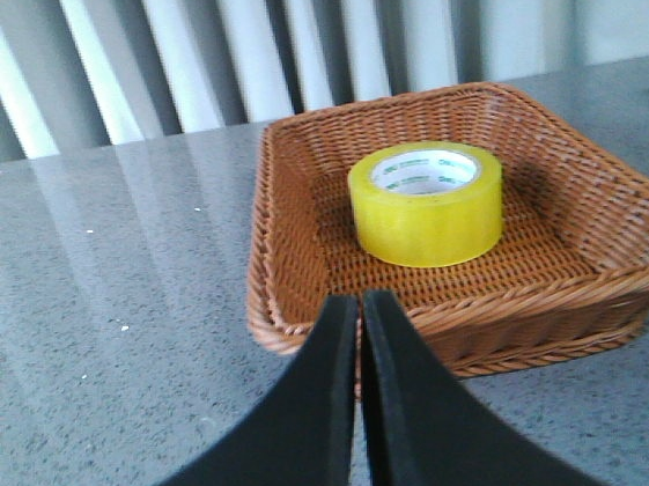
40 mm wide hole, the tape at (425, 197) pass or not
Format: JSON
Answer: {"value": false}
